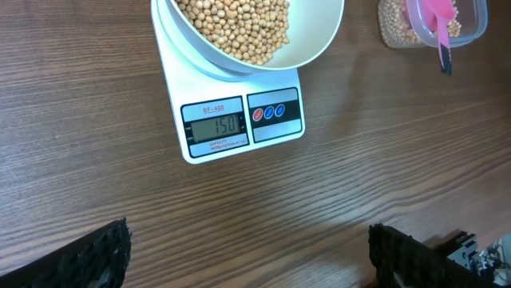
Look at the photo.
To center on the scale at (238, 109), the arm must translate left.
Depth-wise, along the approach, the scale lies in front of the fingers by 20.0 cm.
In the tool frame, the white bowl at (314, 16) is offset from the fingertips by 6.0 cm to the right, 7.4 cm up and 22.1 cm forward.
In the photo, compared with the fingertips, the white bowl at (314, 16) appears higher.
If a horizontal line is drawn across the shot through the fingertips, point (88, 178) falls above it.
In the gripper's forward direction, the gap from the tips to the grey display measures 18.5 cm.
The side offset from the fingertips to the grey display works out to 3.9 cm to the left.
